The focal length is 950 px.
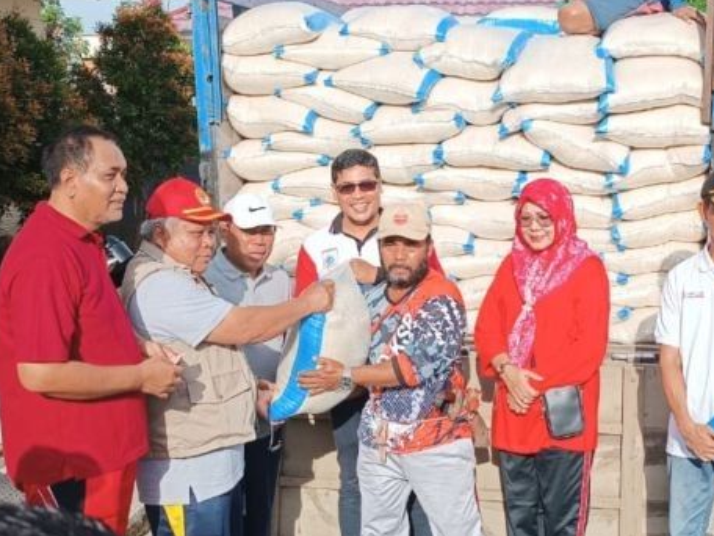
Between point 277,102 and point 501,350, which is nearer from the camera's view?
point 501,350

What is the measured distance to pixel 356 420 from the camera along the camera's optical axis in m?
3.31

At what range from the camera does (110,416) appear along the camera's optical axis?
2455 mm

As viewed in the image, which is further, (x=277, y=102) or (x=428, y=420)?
(x=277, y=102)

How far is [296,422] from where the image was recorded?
3578mm

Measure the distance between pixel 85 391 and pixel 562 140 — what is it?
6.36 feet

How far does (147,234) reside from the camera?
272 centimetres

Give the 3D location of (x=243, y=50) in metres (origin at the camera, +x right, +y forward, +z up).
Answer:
(-0.46, 3.86, 0.87)

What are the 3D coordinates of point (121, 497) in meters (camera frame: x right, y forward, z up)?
(-0.60, 2.54, -0.59)

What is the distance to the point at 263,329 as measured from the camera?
2.58m

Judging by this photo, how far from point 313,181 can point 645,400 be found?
152cm

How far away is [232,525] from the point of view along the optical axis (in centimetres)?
283

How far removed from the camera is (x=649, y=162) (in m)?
3.38

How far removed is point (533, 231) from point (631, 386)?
699 millimetres

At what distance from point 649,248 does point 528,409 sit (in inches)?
34.4

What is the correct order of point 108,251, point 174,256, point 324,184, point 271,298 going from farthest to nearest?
point 108,251
point 324,184
point 271,298
point 174,256

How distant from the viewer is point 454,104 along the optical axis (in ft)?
11.9

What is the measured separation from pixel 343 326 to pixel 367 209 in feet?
1.78

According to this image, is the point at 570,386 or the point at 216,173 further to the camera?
the point at 216,173

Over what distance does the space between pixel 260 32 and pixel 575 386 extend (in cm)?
190

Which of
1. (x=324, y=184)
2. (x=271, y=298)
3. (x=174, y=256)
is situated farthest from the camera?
(x=324, y=184)

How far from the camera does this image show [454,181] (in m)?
3.63

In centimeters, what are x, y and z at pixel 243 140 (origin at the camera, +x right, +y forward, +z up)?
(-47, 403, 54)
